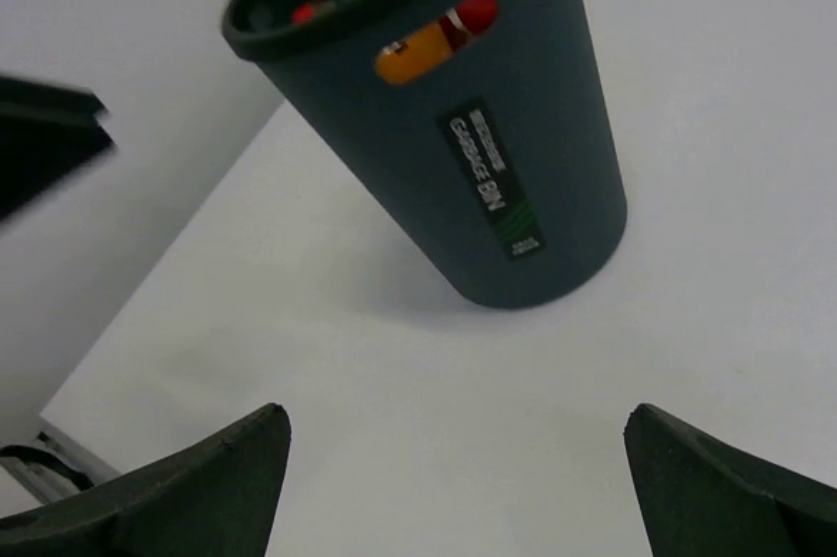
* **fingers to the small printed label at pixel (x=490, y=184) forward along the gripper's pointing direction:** 18.7cm
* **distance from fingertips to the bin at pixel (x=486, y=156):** 19.0cm
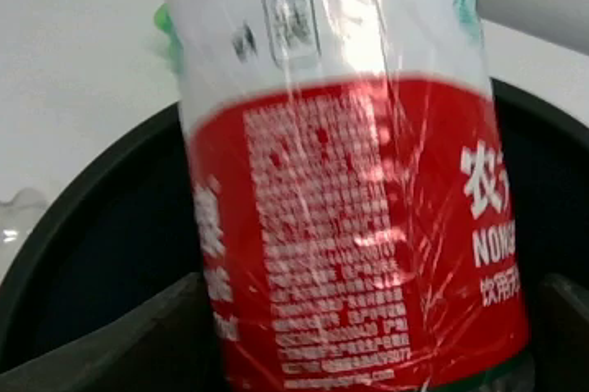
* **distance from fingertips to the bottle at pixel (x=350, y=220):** 4.1cm
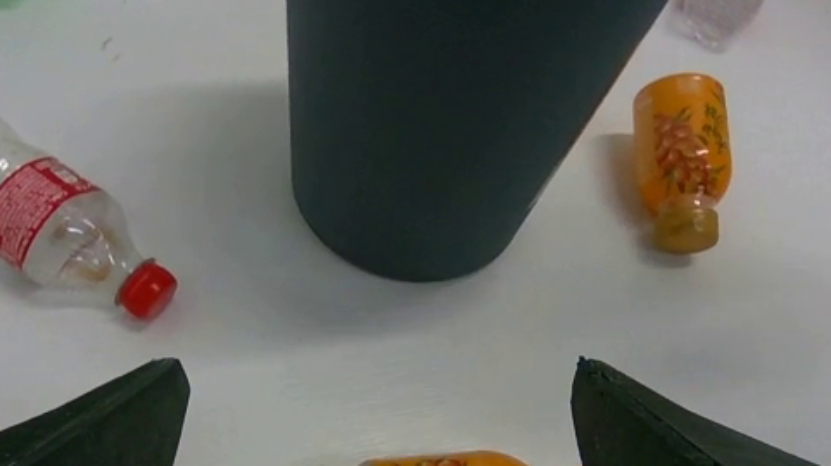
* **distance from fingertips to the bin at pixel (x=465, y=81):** 16.8cm
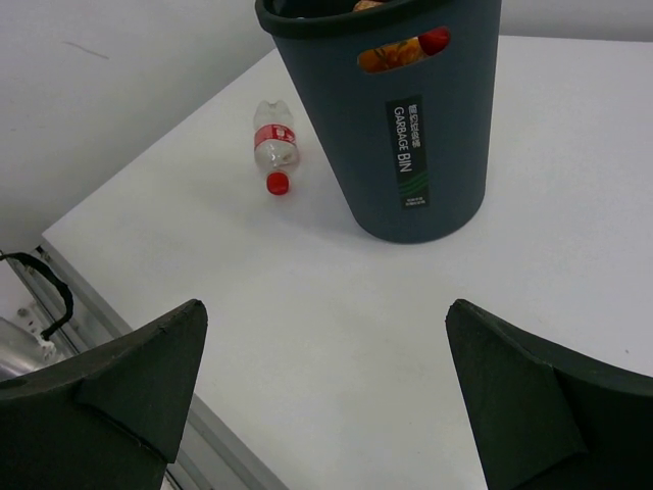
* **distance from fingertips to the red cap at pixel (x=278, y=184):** 38.3cm
